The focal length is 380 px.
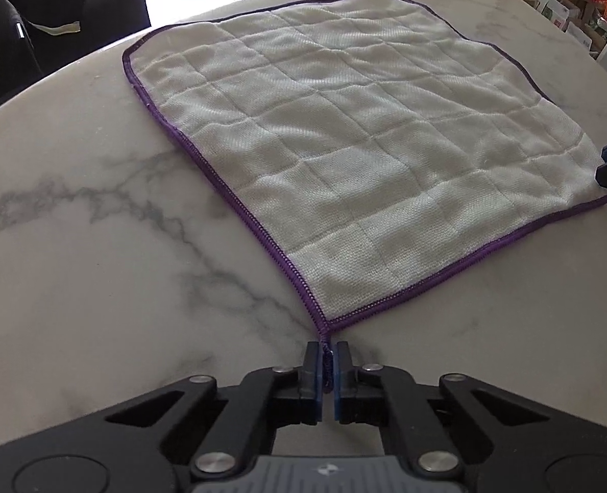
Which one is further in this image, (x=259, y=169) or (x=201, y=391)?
(x=259, y=169)

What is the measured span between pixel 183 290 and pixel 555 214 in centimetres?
20.2

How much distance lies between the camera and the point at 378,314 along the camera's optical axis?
15.6 cm

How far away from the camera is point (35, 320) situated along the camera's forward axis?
146 mm

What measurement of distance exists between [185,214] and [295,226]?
0.05m

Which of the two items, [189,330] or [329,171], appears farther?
[329,171]

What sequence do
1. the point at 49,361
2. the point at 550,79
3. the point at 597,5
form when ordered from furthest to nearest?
the point at 597,5 → the point at 550,79 → the point at 49,361

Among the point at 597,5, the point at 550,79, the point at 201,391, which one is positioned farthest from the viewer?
the point at 597,5

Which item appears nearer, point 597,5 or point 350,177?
point 350,177

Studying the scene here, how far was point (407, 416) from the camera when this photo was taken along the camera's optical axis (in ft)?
0.24

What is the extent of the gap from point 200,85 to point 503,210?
190 mm

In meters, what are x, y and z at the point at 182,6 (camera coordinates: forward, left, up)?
(1.489, 0.590, 1.144)

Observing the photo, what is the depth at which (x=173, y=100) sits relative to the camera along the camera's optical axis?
20.9cm

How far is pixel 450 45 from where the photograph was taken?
0.831ft

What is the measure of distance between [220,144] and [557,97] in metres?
0.26

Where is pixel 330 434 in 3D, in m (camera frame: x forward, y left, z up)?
(0.133, -0.009, -0.072)

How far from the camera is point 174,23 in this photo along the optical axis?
253 mm

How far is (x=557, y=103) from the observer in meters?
0.24

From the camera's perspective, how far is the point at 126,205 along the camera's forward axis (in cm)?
17.5

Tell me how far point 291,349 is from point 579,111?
28.9cm

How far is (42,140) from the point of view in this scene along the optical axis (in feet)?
0.64

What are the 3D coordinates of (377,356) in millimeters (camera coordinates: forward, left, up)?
(148, -30, -44)

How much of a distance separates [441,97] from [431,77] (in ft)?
0.07
